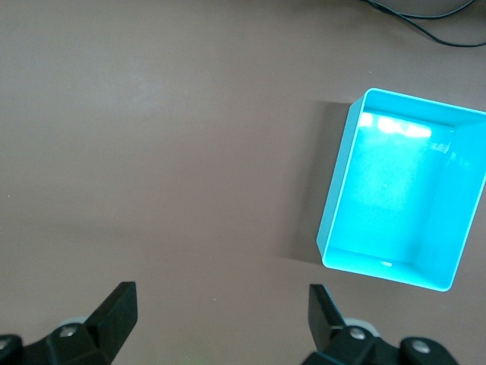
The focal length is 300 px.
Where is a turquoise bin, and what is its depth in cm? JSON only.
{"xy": [407, 182], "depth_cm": 60.4}
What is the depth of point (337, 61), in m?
0.583
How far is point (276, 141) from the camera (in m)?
0.605
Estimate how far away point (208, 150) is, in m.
0.611
